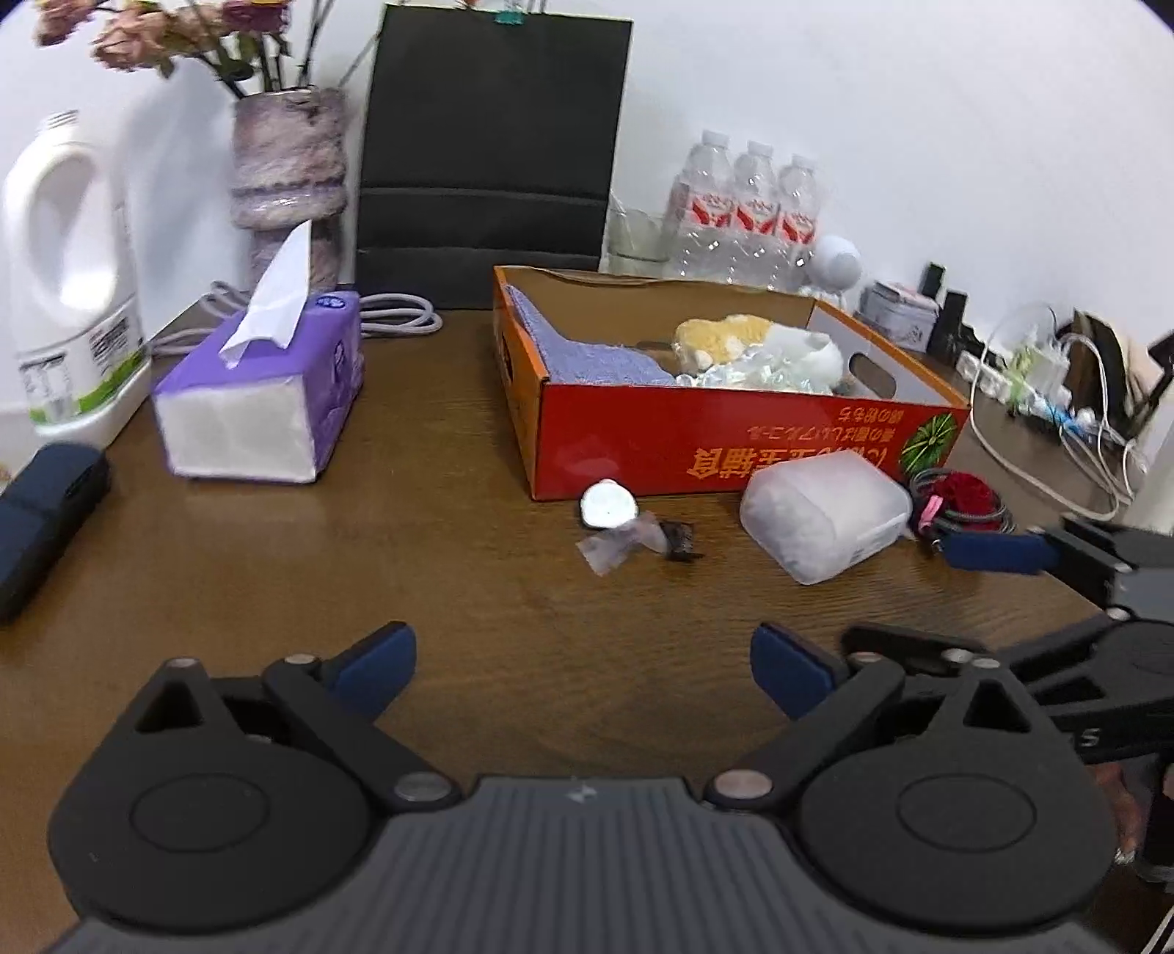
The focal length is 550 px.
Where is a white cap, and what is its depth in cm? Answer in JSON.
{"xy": [607, 505], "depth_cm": 28.3}
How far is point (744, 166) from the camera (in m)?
0.58
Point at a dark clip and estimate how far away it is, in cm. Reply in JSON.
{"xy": [680, 541], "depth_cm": 27.6}
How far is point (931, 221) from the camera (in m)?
0.67
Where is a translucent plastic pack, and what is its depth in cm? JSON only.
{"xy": [826, 514], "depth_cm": 25.4}
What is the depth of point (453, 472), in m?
0.31
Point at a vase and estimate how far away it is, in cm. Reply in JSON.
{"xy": [290, 169], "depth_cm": 41.4}
